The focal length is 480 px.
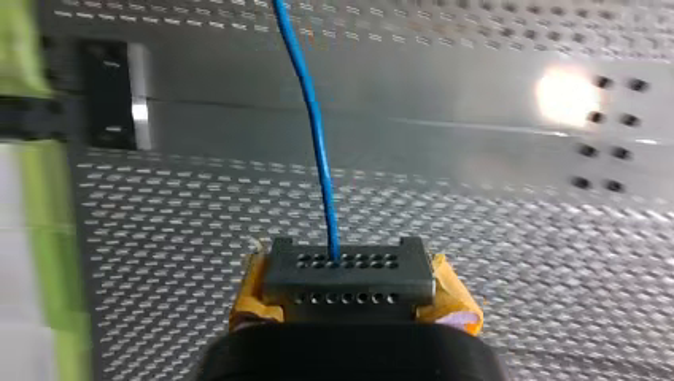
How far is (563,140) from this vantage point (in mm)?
435

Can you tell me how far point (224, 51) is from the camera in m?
0.432

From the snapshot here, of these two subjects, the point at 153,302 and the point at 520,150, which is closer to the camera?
the point at 520,150

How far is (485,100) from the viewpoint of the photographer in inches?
16.90

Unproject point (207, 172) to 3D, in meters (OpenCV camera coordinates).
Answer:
(-0.129, -0.031, 0.470)

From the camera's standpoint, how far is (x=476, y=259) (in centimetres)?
47.7

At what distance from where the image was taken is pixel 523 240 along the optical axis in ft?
1.534

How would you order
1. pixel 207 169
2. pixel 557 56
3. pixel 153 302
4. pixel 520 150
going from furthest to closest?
1. pixel 153 302
2. pixel 207 169
3. pixel 520 150
4. pixel 557 56

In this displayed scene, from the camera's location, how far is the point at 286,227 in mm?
482

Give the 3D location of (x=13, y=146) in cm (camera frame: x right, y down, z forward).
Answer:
(-32.2, -5.7, 47.5)

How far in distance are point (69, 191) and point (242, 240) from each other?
7.13 inches

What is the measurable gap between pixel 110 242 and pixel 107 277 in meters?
0.042

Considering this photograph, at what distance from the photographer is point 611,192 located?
44.6 cm

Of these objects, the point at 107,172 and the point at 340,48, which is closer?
the point at 340,48

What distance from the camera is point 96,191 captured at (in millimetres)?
484

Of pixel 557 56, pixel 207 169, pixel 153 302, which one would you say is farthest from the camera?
pixel 153 302

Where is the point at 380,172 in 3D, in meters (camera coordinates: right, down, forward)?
(0.040, -0.030, 0.457)

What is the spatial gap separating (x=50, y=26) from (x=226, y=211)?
0.755ft

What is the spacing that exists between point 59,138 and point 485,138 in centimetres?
40.8

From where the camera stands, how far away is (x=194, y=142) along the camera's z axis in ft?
1.512

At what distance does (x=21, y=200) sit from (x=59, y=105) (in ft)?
0.376

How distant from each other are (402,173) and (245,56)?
0.180 m

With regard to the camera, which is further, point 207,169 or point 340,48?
point 207,169
